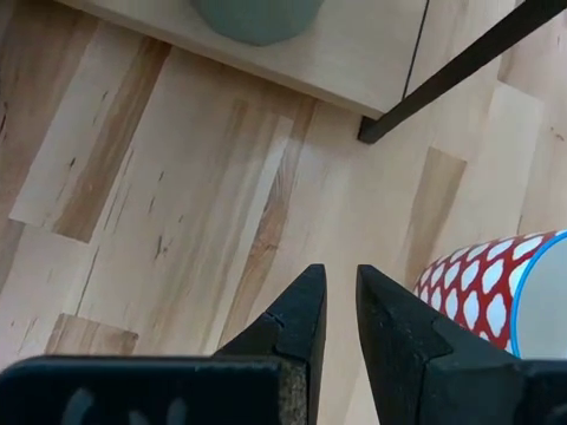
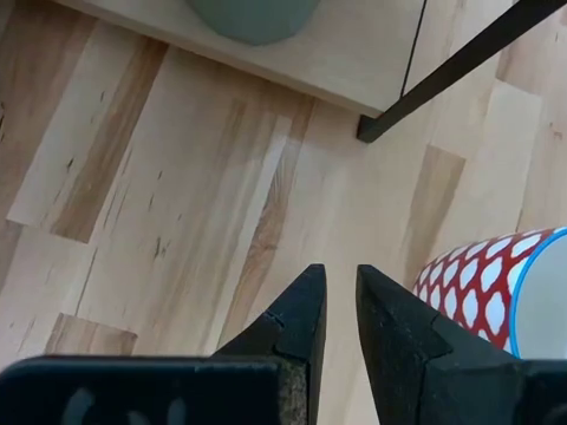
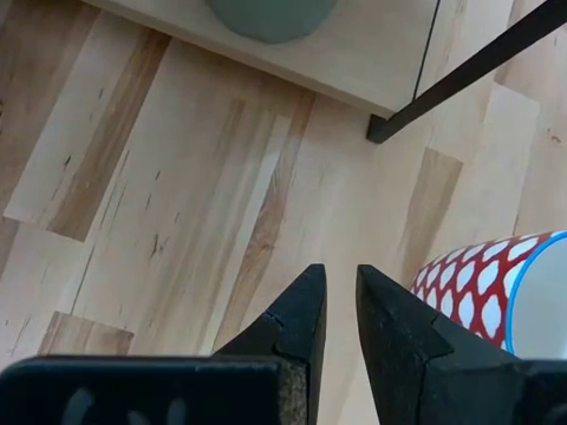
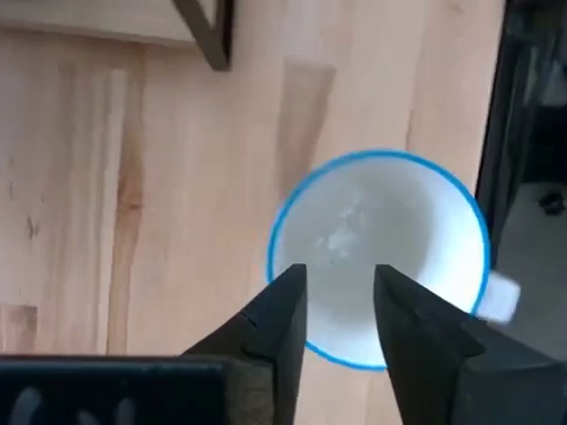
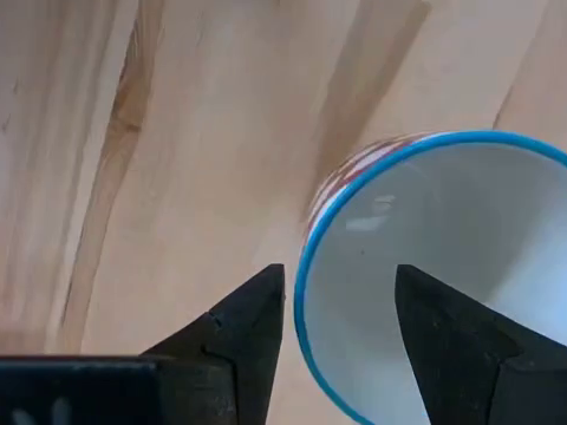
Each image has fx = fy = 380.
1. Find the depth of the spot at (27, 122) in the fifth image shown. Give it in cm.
19.3
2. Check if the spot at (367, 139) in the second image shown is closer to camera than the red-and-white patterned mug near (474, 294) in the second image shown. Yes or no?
No
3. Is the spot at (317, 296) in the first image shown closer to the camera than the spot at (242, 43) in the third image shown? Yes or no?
Yes
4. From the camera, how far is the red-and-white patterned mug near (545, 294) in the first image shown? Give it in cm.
19.5
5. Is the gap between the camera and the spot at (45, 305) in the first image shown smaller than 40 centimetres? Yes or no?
Yes
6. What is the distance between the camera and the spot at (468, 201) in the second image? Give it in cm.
26.1
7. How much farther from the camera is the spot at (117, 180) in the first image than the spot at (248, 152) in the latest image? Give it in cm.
4.0
